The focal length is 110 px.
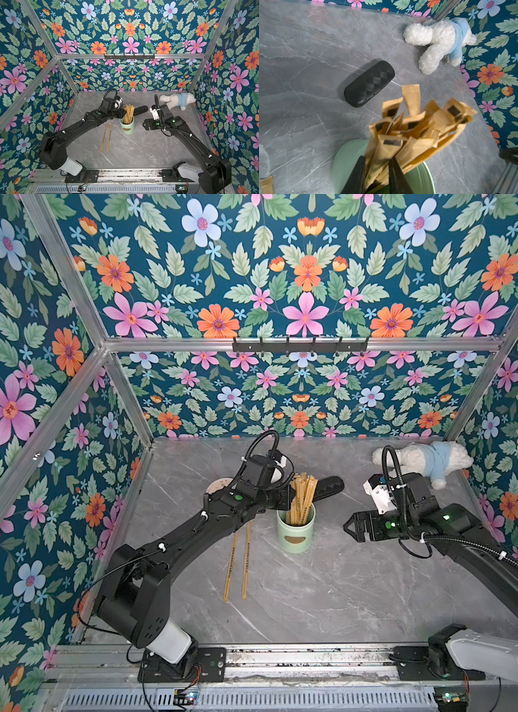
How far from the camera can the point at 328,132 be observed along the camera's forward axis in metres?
0.226

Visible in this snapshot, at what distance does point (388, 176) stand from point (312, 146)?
0.543 feet

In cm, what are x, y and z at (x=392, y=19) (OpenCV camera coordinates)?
(1.5, -28.8, 44.7)

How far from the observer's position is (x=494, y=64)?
53.4 cm

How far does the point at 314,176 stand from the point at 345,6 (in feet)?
1.463

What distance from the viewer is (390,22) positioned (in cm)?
43.6

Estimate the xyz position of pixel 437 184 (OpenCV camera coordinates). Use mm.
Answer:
(134, 227, 322)

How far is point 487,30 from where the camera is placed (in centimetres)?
52.9

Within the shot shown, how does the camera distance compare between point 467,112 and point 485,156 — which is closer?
point 467,112

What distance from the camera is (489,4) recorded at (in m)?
0.505

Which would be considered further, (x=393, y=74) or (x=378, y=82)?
(x=393, y=74)

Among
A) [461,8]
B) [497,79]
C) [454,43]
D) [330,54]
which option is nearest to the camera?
[330,54]

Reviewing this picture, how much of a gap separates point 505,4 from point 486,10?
0.057 meters

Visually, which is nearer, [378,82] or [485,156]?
[378,82]

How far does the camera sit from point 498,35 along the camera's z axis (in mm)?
506

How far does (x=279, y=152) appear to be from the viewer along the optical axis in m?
0.179

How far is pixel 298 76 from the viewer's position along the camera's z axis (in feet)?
0.748

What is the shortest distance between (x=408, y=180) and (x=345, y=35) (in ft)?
1.163

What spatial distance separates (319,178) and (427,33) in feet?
1.638

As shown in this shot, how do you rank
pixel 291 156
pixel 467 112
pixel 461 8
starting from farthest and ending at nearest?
pixel 461 8 > pixel 291 156 > pixel 467 112

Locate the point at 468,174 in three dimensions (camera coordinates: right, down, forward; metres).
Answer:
(0.264, 0.240, 0.395)

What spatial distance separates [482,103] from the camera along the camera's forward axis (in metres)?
0.599

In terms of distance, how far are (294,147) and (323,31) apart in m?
0.274
